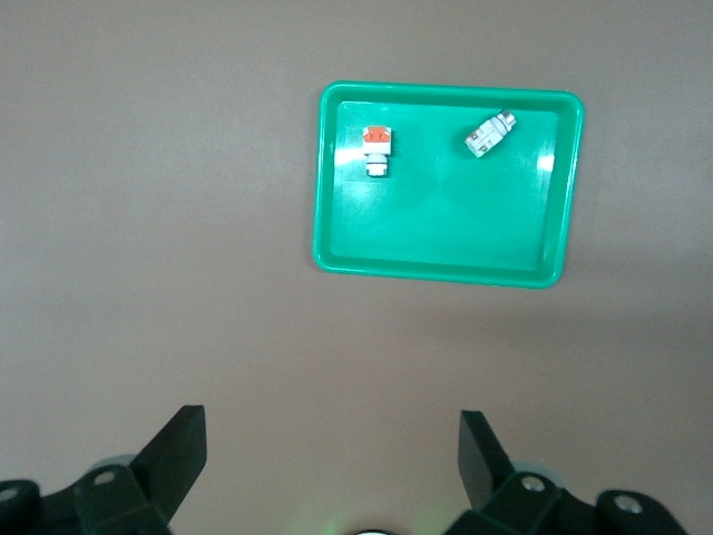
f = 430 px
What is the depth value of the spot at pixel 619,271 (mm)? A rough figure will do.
589 mm
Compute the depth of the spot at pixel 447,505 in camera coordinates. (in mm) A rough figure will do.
668 mm
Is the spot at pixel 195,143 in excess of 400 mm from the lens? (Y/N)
Y
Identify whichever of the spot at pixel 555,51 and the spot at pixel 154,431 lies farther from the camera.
the spot at pixel 154,431
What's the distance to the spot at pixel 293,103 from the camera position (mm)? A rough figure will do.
589 mm
